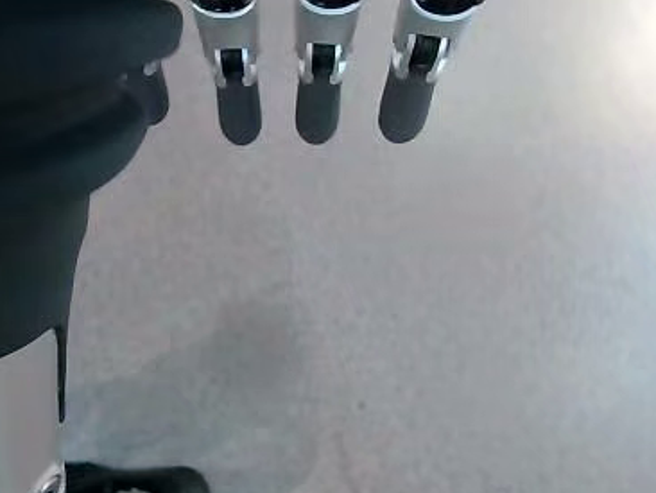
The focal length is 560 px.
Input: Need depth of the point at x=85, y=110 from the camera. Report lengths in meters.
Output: 0.069 metres
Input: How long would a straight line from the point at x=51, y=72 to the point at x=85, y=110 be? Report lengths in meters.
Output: 0.008 metres
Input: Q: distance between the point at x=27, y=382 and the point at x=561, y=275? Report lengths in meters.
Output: 0.630 metres
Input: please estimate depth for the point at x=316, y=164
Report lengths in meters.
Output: 0.615 metres
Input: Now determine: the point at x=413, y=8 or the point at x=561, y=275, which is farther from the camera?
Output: The point at x=561, y=275
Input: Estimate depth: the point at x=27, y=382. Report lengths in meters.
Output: 0.094 metres
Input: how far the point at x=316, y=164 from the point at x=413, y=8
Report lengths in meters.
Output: 0.474 metres
